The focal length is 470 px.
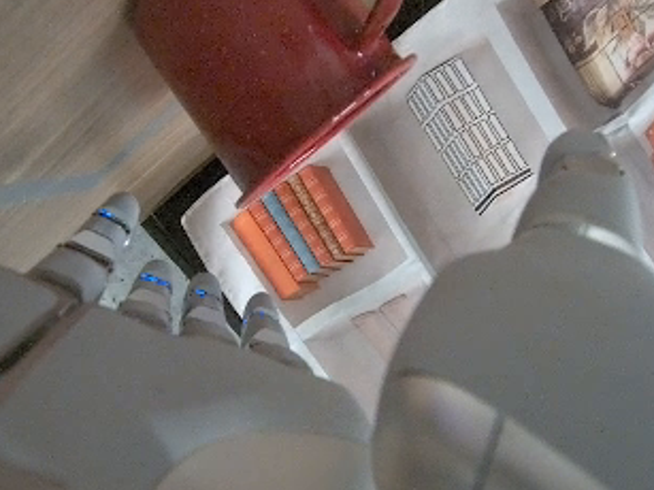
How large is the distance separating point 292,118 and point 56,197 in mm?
206

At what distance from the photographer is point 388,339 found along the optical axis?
0.536m

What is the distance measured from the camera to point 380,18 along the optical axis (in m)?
0.149

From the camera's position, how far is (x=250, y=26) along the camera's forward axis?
153 mm

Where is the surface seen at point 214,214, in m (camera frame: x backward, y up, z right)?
(-0.516, 0.033, -0.128)

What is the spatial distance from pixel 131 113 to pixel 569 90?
15.72 inches

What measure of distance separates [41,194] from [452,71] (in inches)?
14.65

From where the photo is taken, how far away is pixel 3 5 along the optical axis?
124 millimetres

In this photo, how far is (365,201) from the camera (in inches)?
19.85

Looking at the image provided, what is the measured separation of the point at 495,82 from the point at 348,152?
0.505 ft

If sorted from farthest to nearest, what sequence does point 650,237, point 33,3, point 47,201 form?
point 650,237, point 47,201, point 33,3

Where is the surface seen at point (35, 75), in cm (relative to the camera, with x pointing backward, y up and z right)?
(-16.2, 5.7, -10.7)

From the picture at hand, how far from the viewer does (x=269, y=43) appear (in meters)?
0.154

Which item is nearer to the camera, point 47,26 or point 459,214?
point 47,26

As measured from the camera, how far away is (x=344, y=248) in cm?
50.8

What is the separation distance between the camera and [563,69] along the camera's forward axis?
17.83 inches

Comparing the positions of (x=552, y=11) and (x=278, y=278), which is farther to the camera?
(x=278, y=278)

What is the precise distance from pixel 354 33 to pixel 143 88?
133 mm

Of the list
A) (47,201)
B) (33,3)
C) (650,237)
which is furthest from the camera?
(650,237)

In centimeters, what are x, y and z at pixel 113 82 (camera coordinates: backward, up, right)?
(-20.9, 7.0, -9.9)

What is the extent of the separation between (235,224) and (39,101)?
1.121ft

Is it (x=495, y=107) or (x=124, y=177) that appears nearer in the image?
(x=124, y=177)

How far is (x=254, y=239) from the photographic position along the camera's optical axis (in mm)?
521
